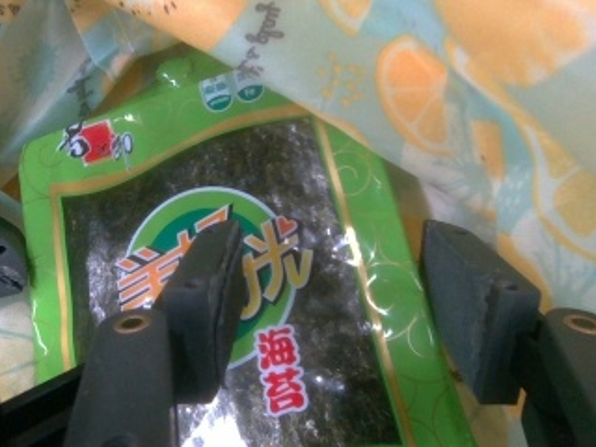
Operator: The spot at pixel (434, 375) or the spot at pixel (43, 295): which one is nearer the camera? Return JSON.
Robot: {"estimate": "spot at pixel (434, 375)"}
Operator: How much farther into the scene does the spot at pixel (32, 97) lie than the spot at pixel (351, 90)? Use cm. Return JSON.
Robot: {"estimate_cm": 2.5}
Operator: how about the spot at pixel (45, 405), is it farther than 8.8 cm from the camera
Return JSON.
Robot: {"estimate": false}
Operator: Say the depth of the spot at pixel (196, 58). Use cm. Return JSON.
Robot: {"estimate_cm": 12.6}
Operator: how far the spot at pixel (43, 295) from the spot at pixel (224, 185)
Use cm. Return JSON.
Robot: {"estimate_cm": 6.3}
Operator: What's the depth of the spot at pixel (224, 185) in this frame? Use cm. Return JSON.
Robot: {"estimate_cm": 11.5}
